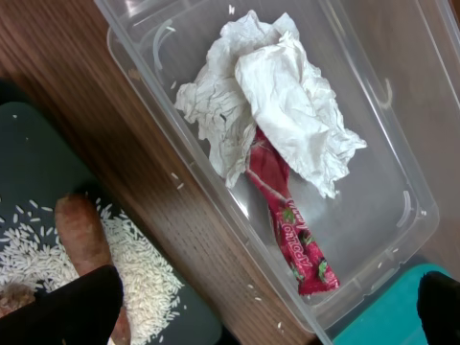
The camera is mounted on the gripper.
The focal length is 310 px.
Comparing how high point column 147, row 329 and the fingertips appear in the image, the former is lower.
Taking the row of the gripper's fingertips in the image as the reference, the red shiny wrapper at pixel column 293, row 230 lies above it.
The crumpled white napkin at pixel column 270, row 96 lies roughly 15.8 cm from the fingertips.
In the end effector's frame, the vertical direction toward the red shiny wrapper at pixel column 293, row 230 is down.
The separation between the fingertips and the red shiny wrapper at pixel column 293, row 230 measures 12.6 cm.
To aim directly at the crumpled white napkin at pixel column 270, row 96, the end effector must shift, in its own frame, up.
